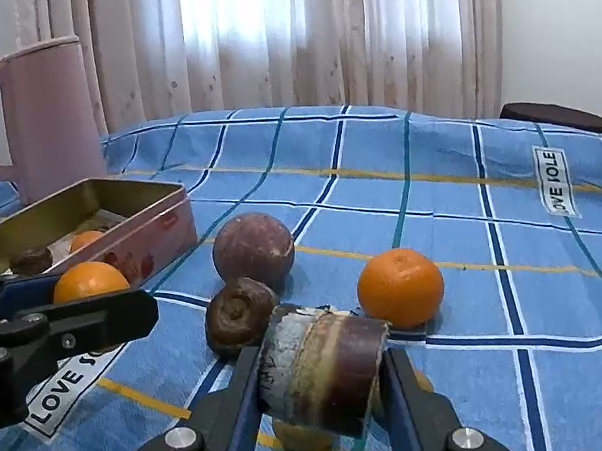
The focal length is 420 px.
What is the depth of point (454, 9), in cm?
179.8
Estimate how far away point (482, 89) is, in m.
2.167
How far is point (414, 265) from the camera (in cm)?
21.6
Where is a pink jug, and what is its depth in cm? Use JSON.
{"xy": [36, 118], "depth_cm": 42.4}
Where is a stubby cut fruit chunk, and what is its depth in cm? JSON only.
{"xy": [325, 371], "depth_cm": 9.8}
